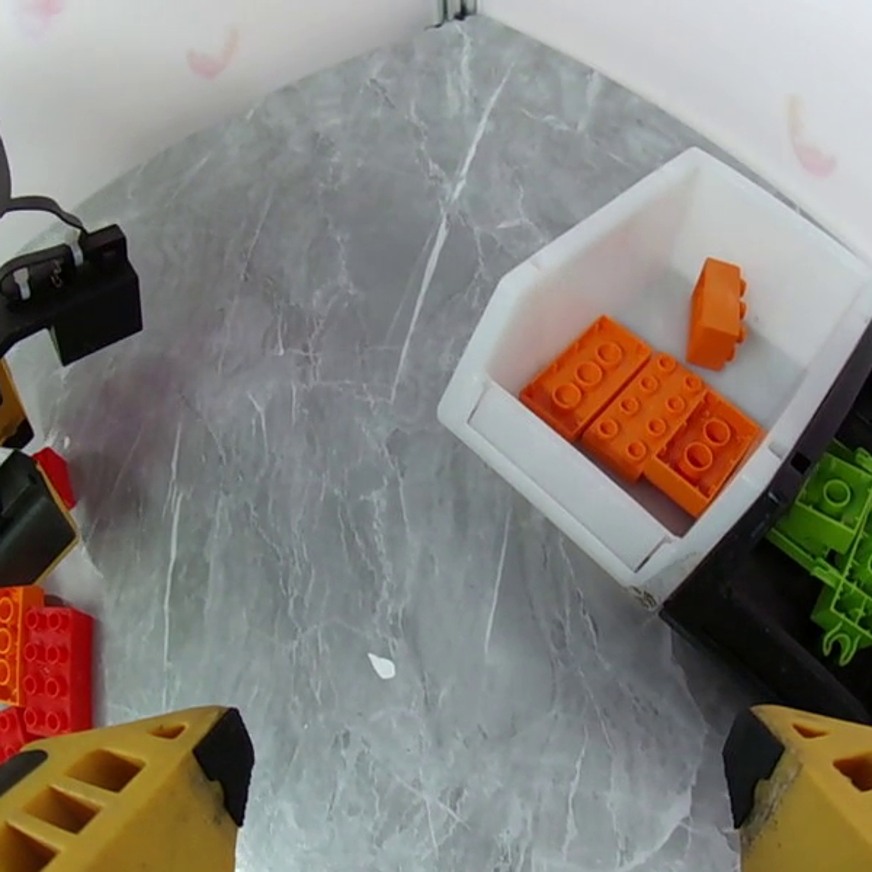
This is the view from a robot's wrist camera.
In this image, is the white container at (627, 265) less than 100 mm from the tips of the fingers? (yes/no)
Answer:
no
From the wrist camera, does the small red studded plastic brick at (58, 632) show up left or right of the gripper?
Answer:
left
The gripper must shift which way to line up with the orange brick at (599, 364), left or right?
Answer:
right
Along the approach direction, how far is the orange brick at (599, 364) past the fingertips? Answer in mm.
Answer:
approx. 213 mm
